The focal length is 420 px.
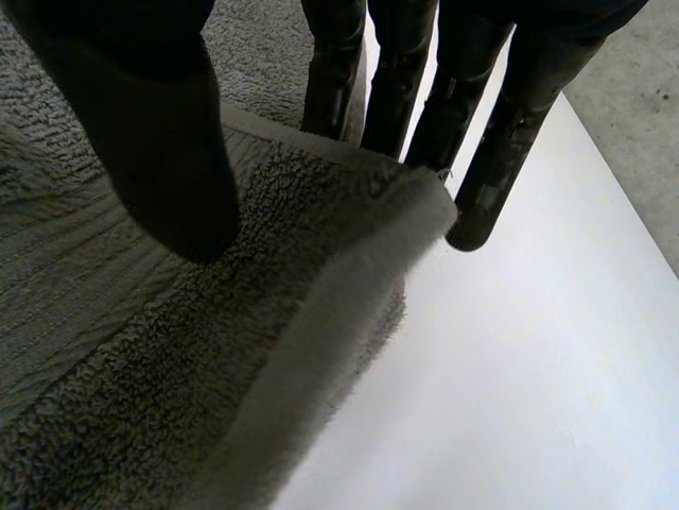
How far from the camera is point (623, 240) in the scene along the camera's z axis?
0.44 m

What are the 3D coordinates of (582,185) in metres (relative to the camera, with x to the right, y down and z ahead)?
(0.261, -0.070, 0.439)

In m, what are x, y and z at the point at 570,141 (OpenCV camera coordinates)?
(0.263, -0.123, 0.465)

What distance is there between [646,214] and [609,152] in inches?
3.28

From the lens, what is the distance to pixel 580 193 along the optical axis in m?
0.43

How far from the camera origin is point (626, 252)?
43.2cm

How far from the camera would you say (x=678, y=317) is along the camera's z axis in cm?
44.1

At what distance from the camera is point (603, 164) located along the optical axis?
1.596 ft

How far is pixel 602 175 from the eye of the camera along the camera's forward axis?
472mm

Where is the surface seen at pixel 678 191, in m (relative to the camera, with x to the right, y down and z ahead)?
(0.379, -0.066, 0.457)

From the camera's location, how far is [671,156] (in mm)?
453

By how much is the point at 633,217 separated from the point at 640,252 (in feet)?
0.16

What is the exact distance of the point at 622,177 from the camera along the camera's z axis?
19.22 inches

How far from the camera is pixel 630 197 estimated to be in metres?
0.49
